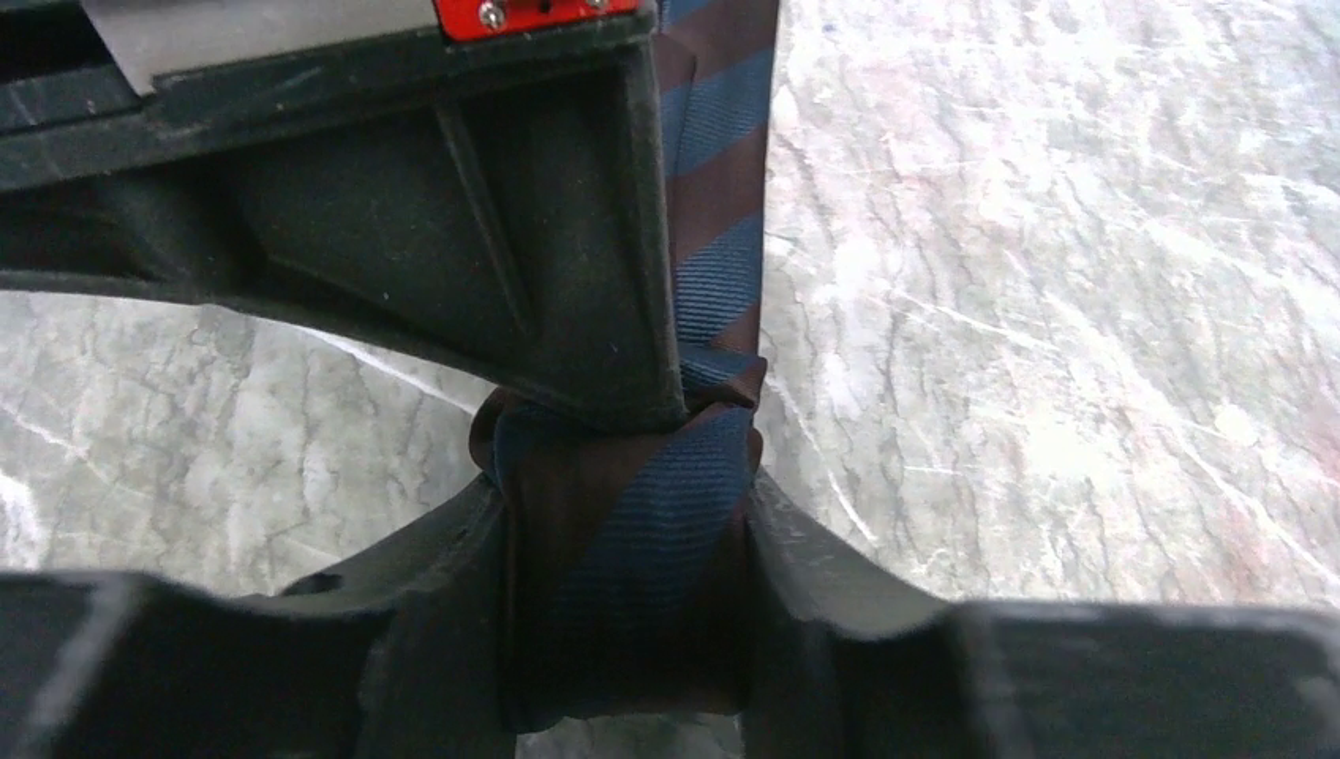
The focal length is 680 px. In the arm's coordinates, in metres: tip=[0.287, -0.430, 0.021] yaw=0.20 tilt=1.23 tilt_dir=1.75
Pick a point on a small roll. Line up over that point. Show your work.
Small roll: pixel (632, 554)
Spot straight below the gripper: (640, 463)
Gap right in the picture ≈ 0.000 m
Gap up in the picture ≈ -0.022 m
Picture right, in the arm's axes = (cos(yaw), sin(yaw)) = (cos(0.20), sin(0.20)) = (0.980, 0.199)
Picture up, in the arm's axes = (-sin(yaw), cos(yaw)) = (-0.199, 0.980)
Move = gap right × picture right + gap up × picture up = 0.000 × (0.980, 0.199) + (-0.022) × (-0.199, 0.980) = (0.004, -0.022) m
Target = tip + move = (0.287, -0.430) + (0.004, -0.022) = (0.291, -0.452) m
Length of the move = √(0.004² + (-0.022)²) = 0.022 m
Lined up before the move (within 0.02 m)? 0.022 ≥ 0.02, so no
